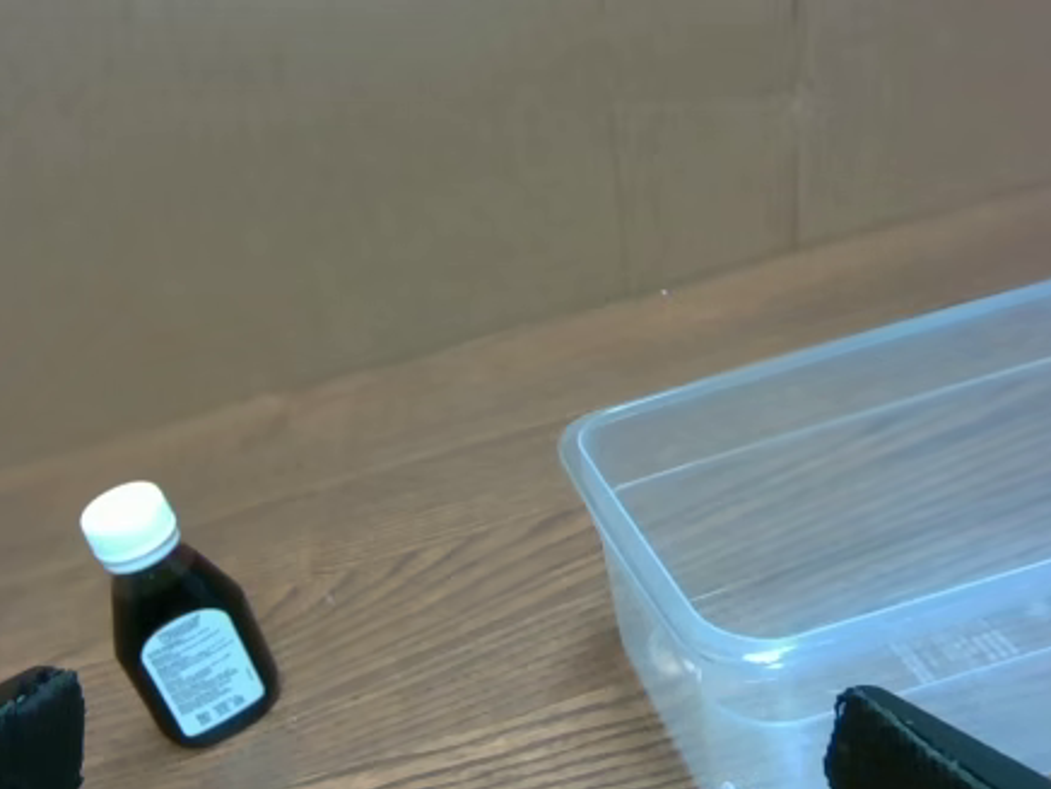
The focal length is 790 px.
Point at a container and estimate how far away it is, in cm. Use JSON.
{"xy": [909, 510], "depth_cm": 34.8}
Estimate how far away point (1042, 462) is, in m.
0.352
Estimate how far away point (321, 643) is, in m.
0.359
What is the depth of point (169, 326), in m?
0.575
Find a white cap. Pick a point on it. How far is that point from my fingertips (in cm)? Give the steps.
Where the fingertips would meet: pixel (446, 714), depth: about 9.5 cm
White cap: pixel (126, 517), depth: about 27.6 cm
Forward = object depth - fingertip depth = 27.6 - 9.5 = 18.1 cm
Right of the fingertips: about -11.5 cm
Down from the fingertips: about -0.5 cm
Distance = sqrt(forward^2 + right^2 + down^2) = sqrt(18.1^2 + (-11.5)^2 + (-0.5)^2) = 21.5 cm
